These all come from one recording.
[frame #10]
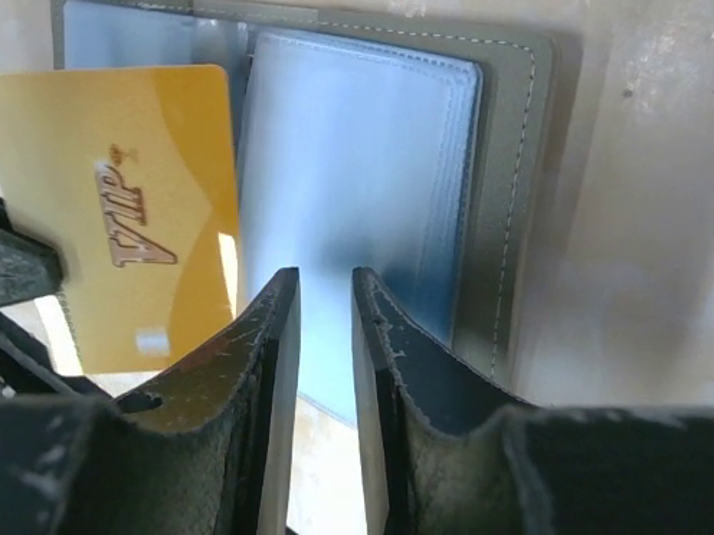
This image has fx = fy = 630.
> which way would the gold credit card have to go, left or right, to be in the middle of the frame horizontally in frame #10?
right
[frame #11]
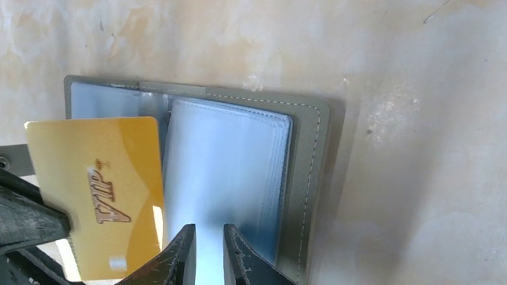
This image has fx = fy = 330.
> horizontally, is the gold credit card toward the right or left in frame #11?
left
